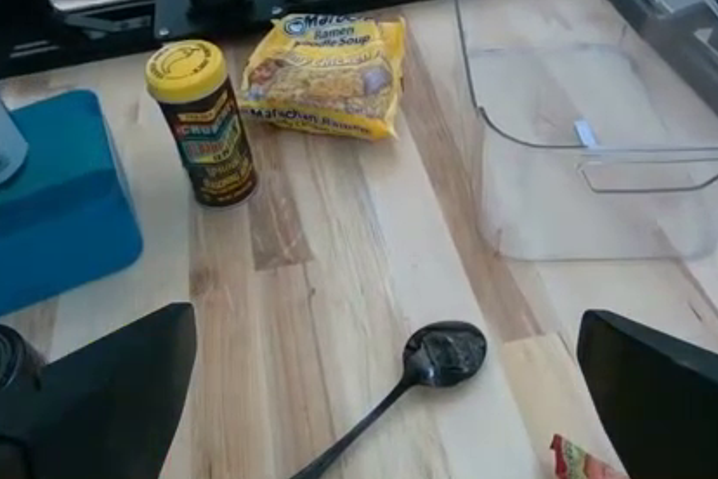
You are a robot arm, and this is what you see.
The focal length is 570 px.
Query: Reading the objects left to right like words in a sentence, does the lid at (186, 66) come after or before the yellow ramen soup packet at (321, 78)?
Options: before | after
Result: before
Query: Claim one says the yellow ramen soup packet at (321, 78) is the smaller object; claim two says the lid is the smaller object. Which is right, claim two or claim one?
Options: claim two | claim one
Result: claim two
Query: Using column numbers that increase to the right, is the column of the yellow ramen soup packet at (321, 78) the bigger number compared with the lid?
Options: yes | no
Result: yes
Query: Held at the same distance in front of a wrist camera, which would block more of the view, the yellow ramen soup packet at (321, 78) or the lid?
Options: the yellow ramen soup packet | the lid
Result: the yellow ramen soup packet
